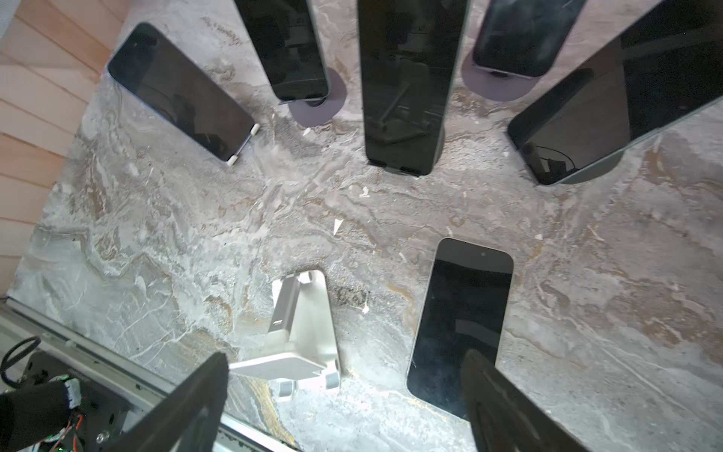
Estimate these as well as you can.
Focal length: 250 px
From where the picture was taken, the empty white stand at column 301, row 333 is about 0.28 m away.
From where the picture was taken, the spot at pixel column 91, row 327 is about 0.37 m away.
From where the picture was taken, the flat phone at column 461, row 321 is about 0.24 m away.
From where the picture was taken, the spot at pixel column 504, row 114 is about 0.28 m away.
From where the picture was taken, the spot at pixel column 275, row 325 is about 0.23 m away.
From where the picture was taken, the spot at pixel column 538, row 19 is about 0.21 m away.
